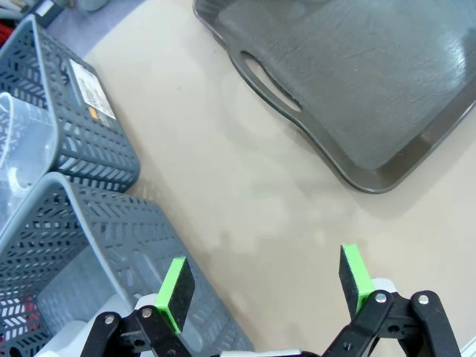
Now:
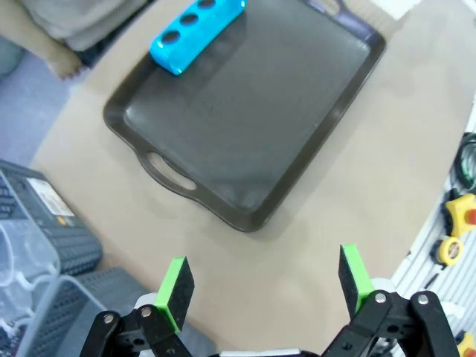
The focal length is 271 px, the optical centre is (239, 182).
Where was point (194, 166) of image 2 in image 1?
[304, 85]
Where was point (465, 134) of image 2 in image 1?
out of view
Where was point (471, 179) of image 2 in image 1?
out of view
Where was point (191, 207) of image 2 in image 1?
[285, 141]
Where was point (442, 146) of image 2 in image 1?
out of view
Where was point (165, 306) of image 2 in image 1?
on the gripper
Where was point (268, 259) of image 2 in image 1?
[374, 247]
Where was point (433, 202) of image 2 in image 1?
out of view
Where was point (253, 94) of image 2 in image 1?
[392, 24]
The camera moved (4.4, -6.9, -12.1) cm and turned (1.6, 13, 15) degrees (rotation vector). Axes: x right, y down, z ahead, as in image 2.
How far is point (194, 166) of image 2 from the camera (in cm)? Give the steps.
Match in image 1: (304, 85)
Lens distortion: too large to triangulate
Estimated depth ≈ 37.2 cm
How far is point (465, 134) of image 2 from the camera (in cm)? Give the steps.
Match in image 1: out of view, so can't triangulate
Estimated depth ≈ 48.6 cm
